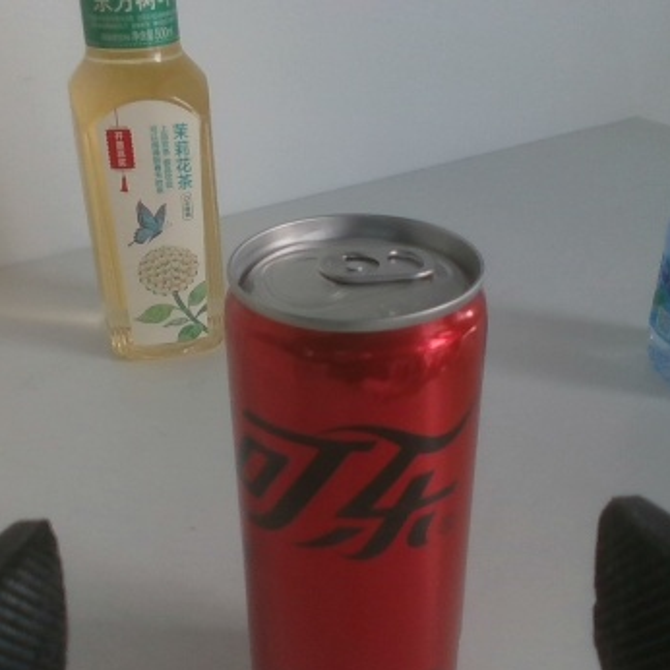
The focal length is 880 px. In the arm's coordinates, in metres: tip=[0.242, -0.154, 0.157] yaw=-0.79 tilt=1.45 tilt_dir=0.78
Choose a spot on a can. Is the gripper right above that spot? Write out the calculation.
Can: pixel (357, 456)
Going straight down, the gripper lands: below the picture
Gap right in the picture ≈ 0.007 m
Gap up in the picture ≈ 0.054 m
Picture right, in the arm's axes = (cos(yaw), sin(yaw)) = (cos(-0.79), sin(-0.79)) = (0.704, -0.710)
Picture up, in the arm's axes = (-sin(yaw), cos(yaw)) = (0.710, 0.704)
Move = gap right × picture right + gap up × picture up = 0.007 × (0.704, -0.710) + 0.054 × (0.710, 0.704) = (0.043, 0.033) m
Target = tip + move = (0.242, -0.154) + (0.043, 0.033) = (0.285, -0.121) m
Distance to move = √(0.043² + 0.033²) = 0.054 m
Lined up (within 0.02 m)? 0.054 ≥ 0.02, so no
